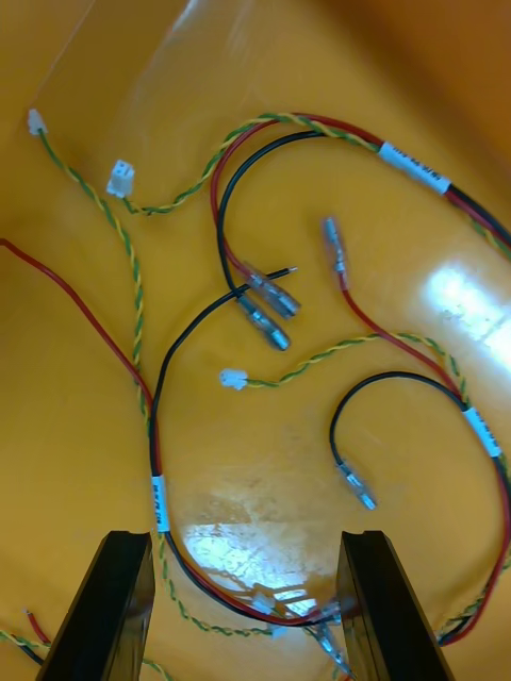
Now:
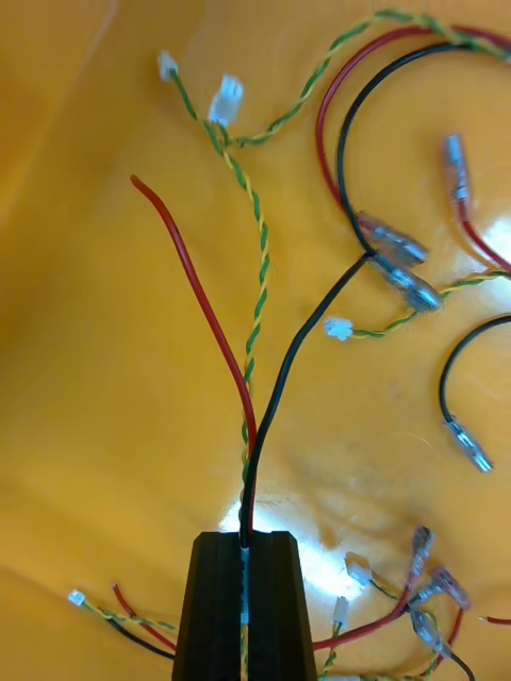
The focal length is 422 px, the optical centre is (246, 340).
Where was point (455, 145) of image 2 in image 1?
[332, 227]
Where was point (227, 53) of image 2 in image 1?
[136, 137]
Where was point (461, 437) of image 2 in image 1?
[350, 478]
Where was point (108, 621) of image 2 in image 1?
[21, 648]
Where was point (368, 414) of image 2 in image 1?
[267, 455]
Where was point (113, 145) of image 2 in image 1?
[34, 207]
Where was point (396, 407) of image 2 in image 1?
[292, 449]
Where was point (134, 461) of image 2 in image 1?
[50, 491]
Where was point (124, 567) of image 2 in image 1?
[39, 593]
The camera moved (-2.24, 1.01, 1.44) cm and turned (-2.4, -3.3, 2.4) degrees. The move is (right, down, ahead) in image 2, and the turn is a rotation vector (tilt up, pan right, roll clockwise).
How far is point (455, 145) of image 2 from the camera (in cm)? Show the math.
In image 1: (332, 227)
Lens distortion: small
Corrected for the turn = (332, 227) rotated by (2.4, 3.3, -2.4) degrees = (354, 202)
Disparity in x = 354 - 455 = -101 px
Pixels from centre = 354 - 246 = 108 px
Depth = (focal length × move right - pixels from centre × move ahead) / disparity = (422 × (-2.24) - 108 × 1.44) / (-101) = (-945.28 - 155.52) / (-101) = -1100.8 / (-101) = 10.9 cm
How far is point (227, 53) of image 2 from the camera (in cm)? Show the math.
In image 1: (136, 137)
Lens distortion: small
Corrected for the turn = (136, 137) rotated by (2.4, 3.3, -2.4) degrees = (151, 122)
Disparity in x = 151 - 227 = -76 px
Pixels from centre = 151 - 246 = -95 px
Depth = (focal length × move right - pixels from centre × move ahead) / disparity = (422 × (-2.24) - (-95) × 1.44) / (-76) = (-945.28 - (-136.8)) / (-76) = -808.48 / (-76) = 10.6 cm
